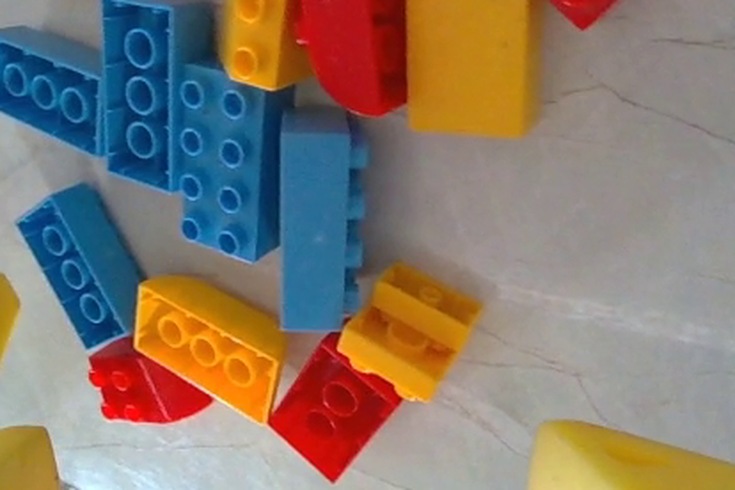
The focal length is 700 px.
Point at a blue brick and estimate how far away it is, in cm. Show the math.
Position in the image: (71, 238)
Edge pixels: (51, 198), (127, 334)
Span in pixels = √((127 − 51)² + (334 − 198)²) = 156 px
True span ≈ 6.2 cm
Distance = focal length × true span / span in pixels = 700 × 6.2 / 156 = 27.8 cm
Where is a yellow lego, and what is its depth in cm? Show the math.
Position in the image: (471, 34)
Edge pixels: (409, 51), (538, 51)
Span in pixels = 538 − 409 = 129 px
True span ≈ 3.3 cm
Distance = focal length × true span / span in pixels = 700 × 3.3 / 129 = 17.9 cm
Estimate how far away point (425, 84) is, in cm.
18.7
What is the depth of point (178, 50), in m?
0.221
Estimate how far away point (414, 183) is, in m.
0.216
